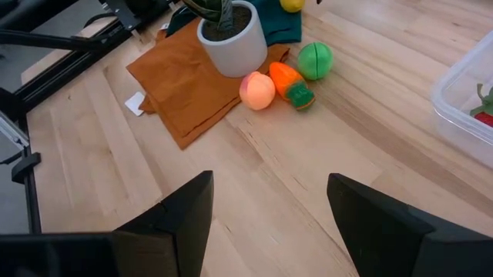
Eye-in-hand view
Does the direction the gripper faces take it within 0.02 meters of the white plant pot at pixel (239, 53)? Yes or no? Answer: No
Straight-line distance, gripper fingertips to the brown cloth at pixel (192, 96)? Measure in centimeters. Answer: 33.6 centimeters
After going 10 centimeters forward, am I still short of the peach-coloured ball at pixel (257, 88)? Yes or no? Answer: Yes
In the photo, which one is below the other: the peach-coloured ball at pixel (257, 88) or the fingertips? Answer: The fingertips
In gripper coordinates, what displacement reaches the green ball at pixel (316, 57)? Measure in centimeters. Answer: 8.4 centimeters to the right / 4.3 centimeters up / 25.3 centimeters forward
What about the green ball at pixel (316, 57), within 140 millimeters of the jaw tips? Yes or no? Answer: No
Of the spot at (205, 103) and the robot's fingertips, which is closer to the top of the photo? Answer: The spot at (205, 103)
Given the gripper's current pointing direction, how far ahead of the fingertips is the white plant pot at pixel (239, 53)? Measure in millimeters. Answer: 296 millimeters
